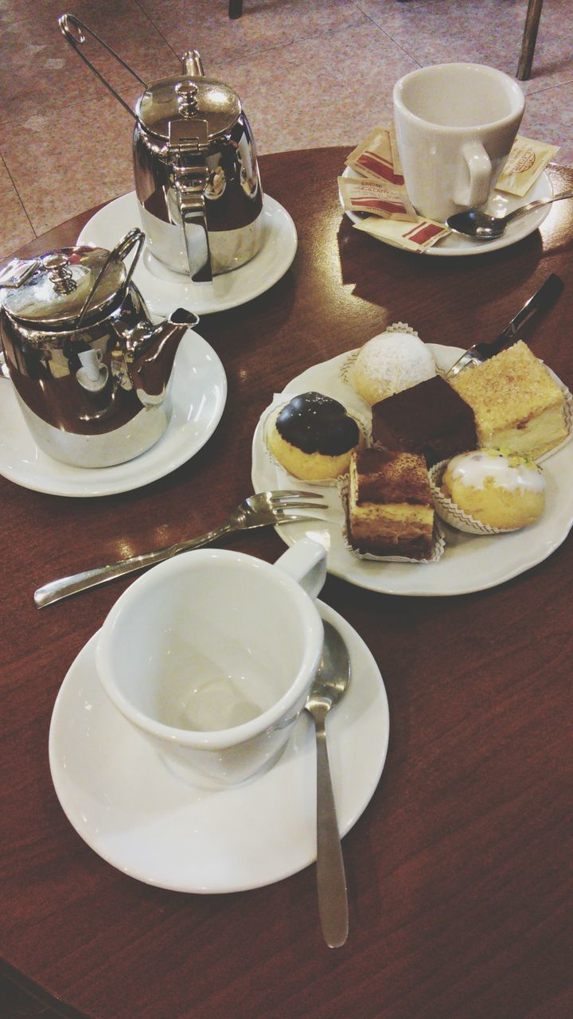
width of the square cake slice near (515, 403) (cm) = 4.9
farther one between the silver fork near (238, 521) and the white saucer near (211, 819) = silver fork
the silver fork near (238, 521) max extent (cm) = 15.1
the white saucer near (211, 819) real width (cm) = 13.2
the white ceramic cup near (216, 657)_width (cm) = 8.6
the metal spoon near (326, 807) overall length (cm) = 12.9
depth order the metal spoon near (326, 807) vs the silver teapot near (191, 167) - farther = silver teapot
